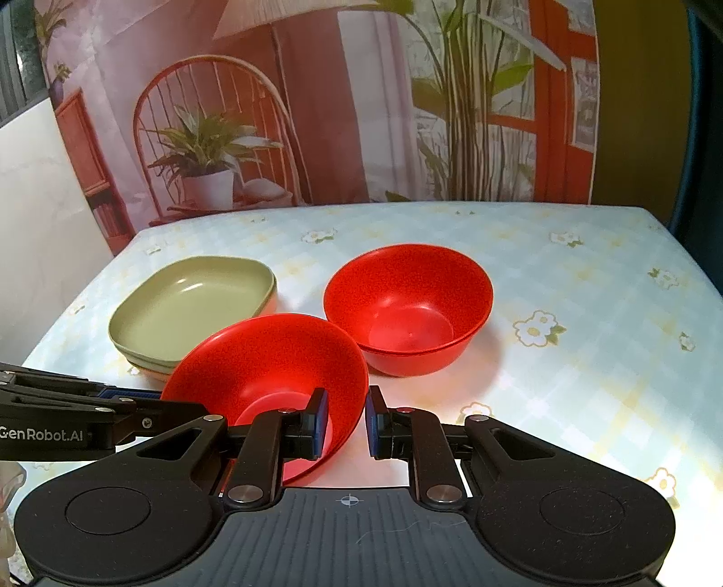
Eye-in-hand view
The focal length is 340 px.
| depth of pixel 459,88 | 15 inches |
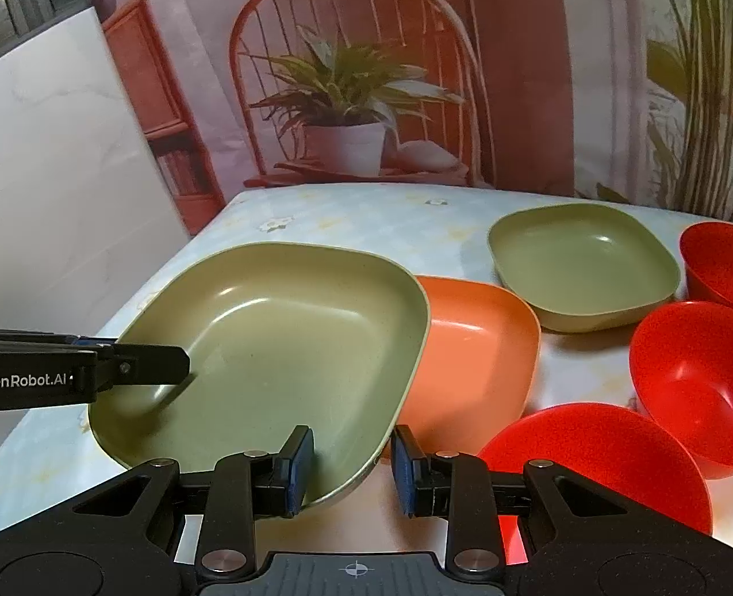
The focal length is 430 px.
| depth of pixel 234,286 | 8 inches |
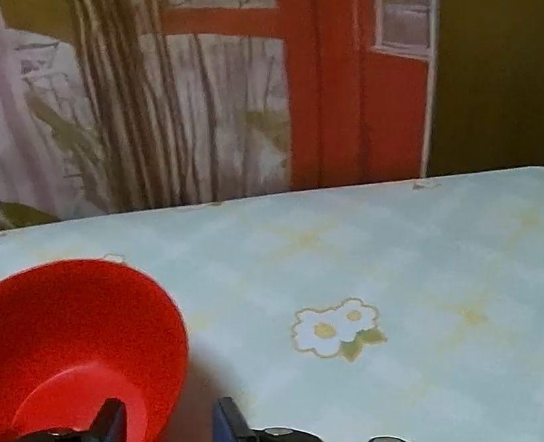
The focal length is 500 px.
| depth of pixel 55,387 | 7 inches |
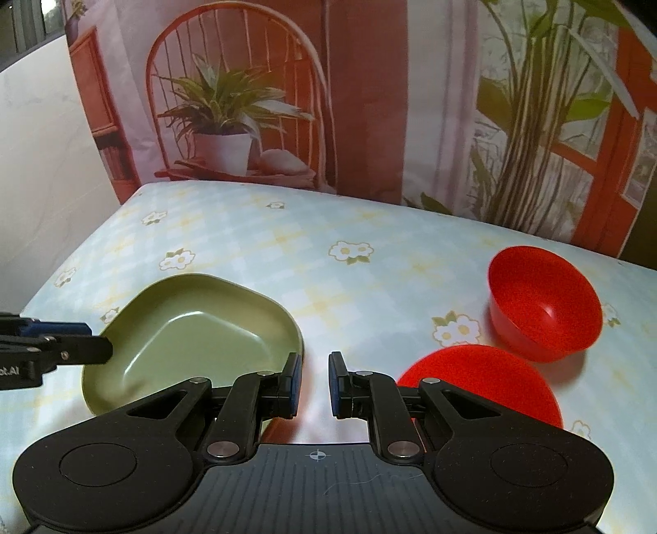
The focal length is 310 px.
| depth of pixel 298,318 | 11 inches |
